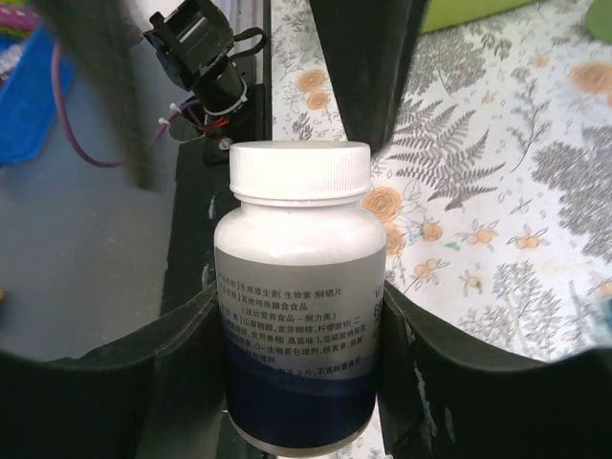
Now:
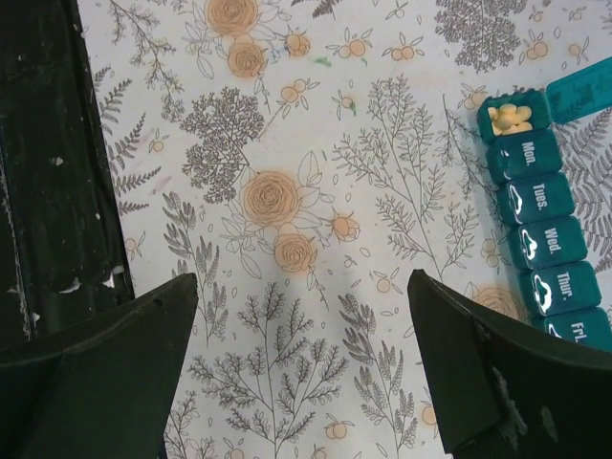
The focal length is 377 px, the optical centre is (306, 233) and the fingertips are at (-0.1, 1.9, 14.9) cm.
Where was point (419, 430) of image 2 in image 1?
out of view
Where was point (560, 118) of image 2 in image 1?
out of view
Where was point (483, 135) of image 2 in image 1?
out of view
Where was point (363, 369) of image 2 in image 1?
out of view
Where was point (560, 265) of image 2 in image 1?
out of view
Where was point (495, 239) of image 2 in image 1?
out of view
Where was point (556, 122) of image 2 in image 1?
out of view
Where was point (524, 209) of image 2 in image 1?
out of view
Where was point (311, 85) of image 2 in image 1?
[441, 265]
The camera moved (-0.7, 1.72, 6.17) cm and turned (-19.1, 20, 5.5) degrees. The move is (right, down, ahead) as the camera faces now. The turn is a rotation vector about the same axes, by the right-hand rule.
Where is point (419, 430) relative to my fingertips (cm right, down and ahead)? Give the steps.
In image 1: out of view, so can't triangulate
Depth by eye ≈ 24.3 cm
Right of the camera ≈ 7.4 cm
Down from the camera ≈ 12.9 cm
Offset = (right, down, depth) − fingertips = (7.4, 12.9, 24.3) − (-0.1, 1.9, 14.9) = (7.5, 11.0, 9.4) cm
Between the fingers? no
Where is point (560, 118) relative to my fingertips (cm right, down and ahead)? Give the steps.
In image 1: out of view, so can't triangulate
Depth by eye ≈ 23.9 cm
Right of the camera ≈ 16.4 cm
Down from the camera ≈ -7.4 cm
Offset = (right, down, depth) − fingertips = (16.4, -7.4, 23.9) − (-0.1, 1.9, 14.9) = (16.5, -9.3, 9.0) cm
Between the fingers? no
